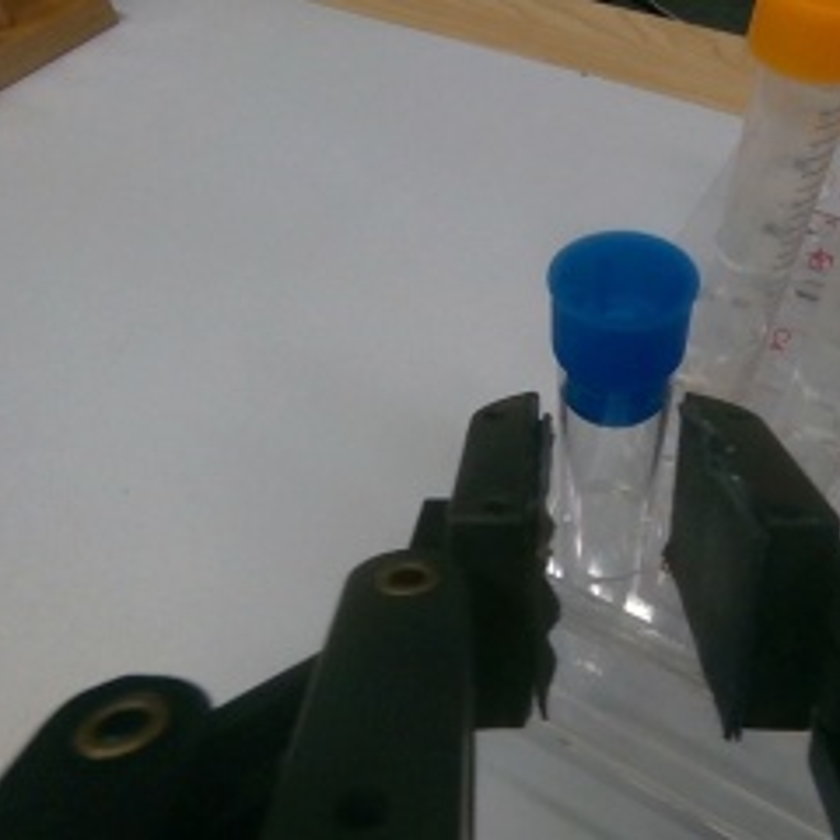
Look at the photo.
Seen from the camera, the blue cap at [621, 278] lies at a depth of 6.9 cm.
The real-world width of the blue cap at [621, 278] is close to 1.2 cm.
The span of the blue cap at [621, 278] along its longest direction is 1.9 cm.
